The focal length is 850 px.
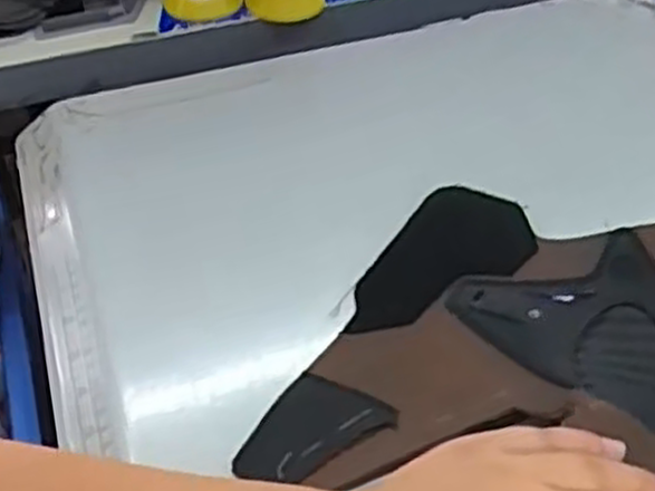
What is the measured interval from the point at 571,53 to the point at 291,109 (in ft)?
0.74

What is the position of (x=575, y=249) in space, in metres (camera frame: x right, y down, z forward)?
(0.136, 0.001, 0.472)

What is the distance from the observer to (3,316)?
64.1 cm

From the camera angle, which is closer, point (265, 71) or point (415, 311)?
point (415, 311)

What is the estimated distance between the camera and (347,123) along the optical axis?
63.6 cm

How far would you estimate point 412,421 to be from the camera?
404 millimetres

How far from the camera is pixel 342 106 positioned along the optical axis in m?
0.62

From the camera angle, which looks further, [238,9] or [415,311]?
[238,9]

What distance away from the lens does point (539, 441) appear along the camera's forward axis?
0.35m

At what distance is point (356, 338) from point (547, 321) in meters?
0.10

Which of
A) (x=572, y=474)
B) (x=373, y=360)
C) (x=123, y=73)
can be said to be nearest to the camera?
(x=572, y=474)

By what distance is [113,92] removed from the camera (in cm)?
58.9

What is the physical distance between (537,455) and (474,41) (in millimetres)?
379

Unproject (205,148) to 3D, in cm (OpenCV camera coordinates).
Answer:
(-9.0, -7.2, 62.3)

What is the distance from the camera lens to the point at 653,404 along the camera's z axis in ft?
1.35

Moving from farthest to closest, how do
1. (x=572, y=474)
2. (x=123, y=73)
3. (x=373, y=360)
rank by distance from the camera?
1. (x=123, y=73)
2. (x=373, y=360)
3. (x=572, y=474)

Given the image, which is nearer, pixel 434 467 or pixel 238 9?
pixel 434 467

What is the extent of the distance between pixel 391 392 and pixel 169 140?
27.8 centimetres

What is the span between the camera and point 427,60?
0.62m

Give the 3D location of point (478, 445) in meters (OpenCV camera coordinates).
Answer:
(0.062, 0.082, 0.357)

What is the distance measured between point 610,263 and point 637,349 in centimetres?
5.1

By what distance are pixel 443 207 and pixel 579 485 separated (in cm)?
20.6

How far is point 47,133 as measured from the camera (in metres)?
0.57
